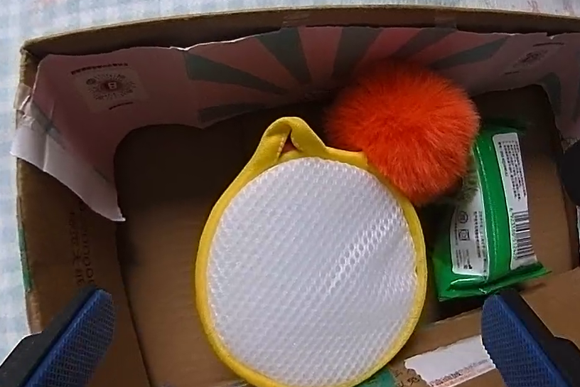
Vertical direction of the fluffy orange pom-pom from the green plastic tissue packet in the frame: up
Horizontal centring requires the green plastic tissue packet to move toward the left.
